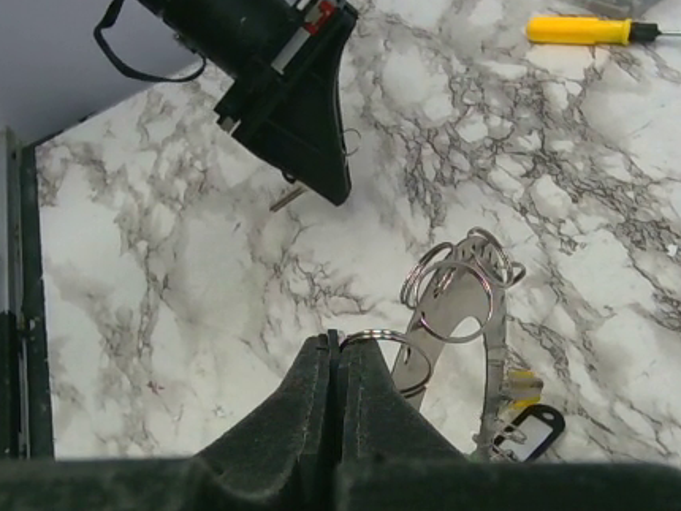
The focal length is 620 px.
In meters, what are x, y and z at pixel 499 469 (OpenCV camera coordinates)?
(0.008, 0.011, 0.032)

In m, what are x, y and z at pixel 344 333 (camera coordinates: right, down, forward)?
(0.003, 0.049, 0.392)

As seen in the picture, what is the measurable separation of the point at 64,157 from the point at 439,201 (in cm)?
40.4

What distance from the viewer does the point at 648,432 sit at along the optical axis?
0.295 meters

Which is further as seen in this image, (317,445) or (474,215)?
(474,215)

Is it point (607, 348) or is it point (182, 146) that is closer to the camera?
point (607, 348)

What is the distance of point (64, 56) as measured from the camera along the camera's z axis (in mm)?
676

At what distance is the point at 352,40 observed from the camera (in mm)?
594

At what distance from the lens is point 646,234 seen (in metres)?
0.363

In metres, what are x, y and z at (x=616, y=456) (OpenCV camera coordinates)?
(0.135, 0.098, 0.293)

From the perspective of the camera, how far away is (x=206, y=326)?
17.07 inches

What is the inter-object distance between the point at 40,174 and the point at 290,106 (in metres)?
0.363

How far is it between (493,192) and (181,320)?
23.6cm

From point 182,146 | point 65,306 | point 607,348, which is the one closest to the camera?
point 607,348

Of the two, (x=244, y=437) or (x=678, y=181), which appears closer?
(x=244, y=437)

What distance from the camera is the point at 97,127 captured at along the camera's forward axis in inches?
25.57

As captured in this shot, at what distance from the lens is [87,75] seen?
2.284 ft

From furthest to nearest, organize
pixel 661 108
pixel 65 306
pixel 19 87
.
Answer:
pixel 19 87 > pixel 65 306 > pixel 661 108

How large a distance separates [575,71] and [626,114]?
63 mm

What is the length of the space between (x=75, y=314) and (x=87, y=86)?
32.6 centimetres

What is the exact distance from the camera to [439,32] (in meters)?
0.556

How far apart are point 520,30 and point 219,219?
0.972 feet

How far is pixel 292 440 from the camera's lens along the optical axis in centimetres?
8.4
